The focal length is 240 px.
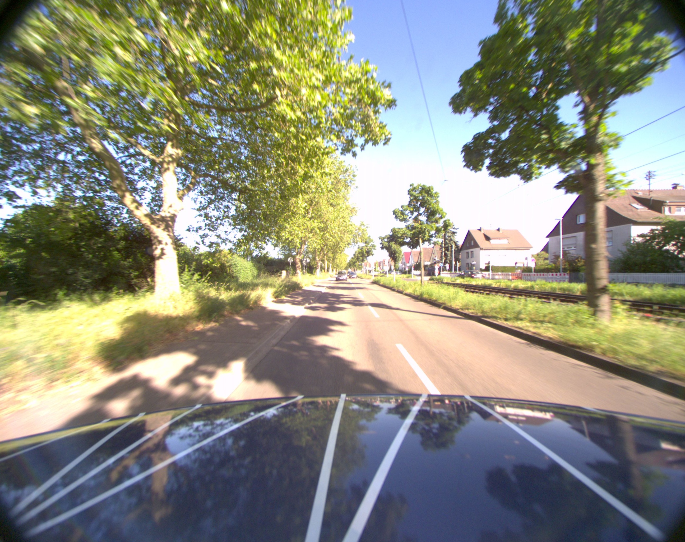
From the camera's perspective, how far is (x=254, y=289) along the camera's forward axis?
491 inches

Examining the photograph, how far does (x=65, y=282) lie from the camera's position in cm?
886

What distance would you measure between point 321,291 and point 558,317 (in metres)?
14.4

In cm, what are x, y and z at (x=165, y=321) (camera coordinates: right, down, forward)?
(-434, 117, 587)

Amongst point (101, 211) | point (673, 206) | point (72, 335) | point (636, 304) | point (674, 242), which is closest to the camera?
point (72, 335)

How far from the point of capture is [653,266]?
20.2 meters

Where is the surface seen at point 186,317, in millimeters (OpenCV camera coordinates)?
(-3774, 1040, 5778)

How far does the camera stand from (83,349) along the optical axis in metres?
4.09

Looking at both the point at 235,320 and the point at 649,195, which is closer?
the point at 235,320

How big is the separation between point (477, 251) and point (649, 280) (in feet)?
120

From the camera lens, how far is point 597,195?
4.98 metres

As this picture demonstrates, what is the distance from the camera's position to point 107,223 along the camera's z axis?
34.7ft

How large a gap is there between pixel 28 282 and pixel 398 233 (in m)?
16.7

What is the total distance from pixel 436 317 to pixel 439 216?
28.4 feet

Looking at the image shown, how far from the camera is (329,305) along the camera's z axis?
11513 millimetres

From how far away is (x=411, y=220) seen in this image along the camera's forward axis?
1674 cm

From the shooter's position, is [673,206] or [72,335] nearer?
[72,335]

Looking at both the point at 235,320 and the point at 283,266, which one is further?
the point at 283,266

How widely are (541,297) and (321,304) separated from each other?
43.8 feet

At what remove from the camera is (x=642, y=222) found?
2495 cm

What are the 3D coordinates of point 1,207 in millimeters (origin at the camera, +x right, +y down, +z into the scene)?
(-9687, -1862, 6811)

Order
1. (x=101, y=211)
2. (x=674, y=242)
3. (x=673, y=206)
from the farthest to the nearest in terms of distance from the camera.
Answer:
1. (x=673, y=206)
2. (x=674, y=242)
3. (x=101, y=211)

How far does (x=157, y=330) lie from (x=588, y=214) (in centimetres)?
968
